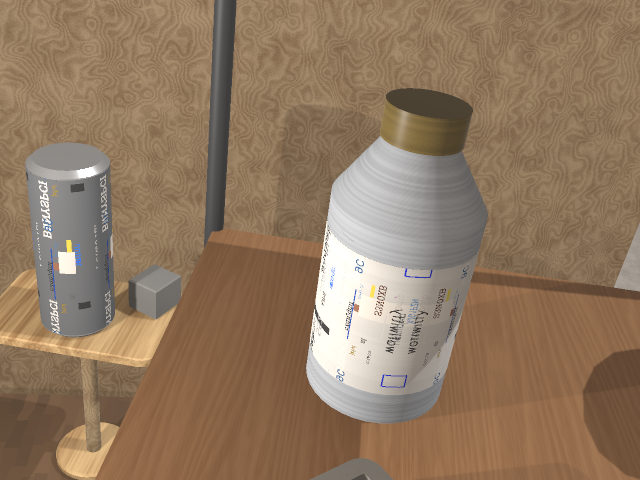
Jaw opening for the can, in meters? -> 0.051 meters
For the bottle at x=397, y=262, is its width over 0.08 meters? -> No
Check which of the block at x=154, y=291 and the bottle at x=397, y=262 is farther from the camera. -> The block
